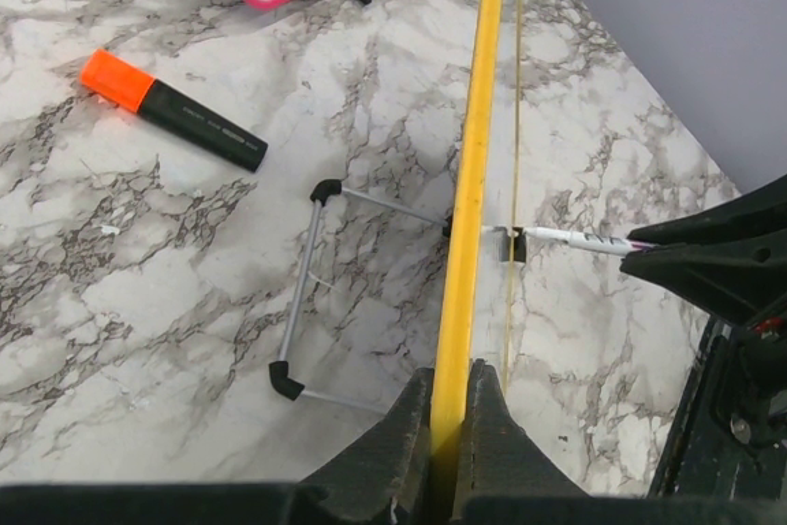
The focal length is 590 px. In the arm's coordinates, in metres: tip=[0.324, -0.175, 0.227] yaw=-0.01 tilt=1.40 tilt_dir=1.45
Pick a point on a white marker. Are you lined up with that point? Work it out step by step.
White marker: at (610, 246)
Spot straight below the gripper: (246, 508)
Offset right in the picture ≈ 0.155 m
Offset up in the picture ≈ 0.144 m
Picture right, in the arm's axes = (cos(yaw), sin(yaw)) = (cos(-0.01), sin(-0.01)) = (1.000, -0.010)
Picture up, in the arm's axes = (-sin(yaw), cos(yaw)) = (0.010, 1.000)
Move = offset right × picture right + offset up × picture up = 0.155 × (1.000, -0.010) + 0.144 × (0.010, 1.000) = (0.156, 0.142) m
New position = tip + move = (0.324, -0.175) + (0.156, 0.142) = (0.480, -0.033) m
Length of the move = √(0.156² + 0.142²) = 0.211 m
Lined up (within 0.02 m)? 0.211 ≥ 0.02, so no
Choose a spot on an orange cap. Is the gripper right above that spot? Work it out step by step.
Orange cap: at (115, 79)
Spot straight below the gripper: (246, 508)
Offset right in the picture ≈ -0.118 m
Offset up in the picture ≈ 0.224 m
Picture right, in the arm's axes = (cos(yaw), sin(yaw)) = (cos(-0.01), sin(-0.01)) = (1.000, -0.010)
Picture up, in the arm's axes = (-sin(yaw), cos(yaw)) = (0.010, 1.000)
Move = offset right × picture right + offset up × picture up = -0.118 × (1.000, -0.010) + 0.224 × (0.010, 1.000) = (-0.116, 0.225) m
New position = tip + move = (0.324, -0.175) + (-0.116, 0.225) = (0.208, 0.050) m
Length of the move = √((-0.116)² + 0.225²) = 0.253 m
Lined up (within 0.02 m)? 0.253 ≥ 0.02, so no
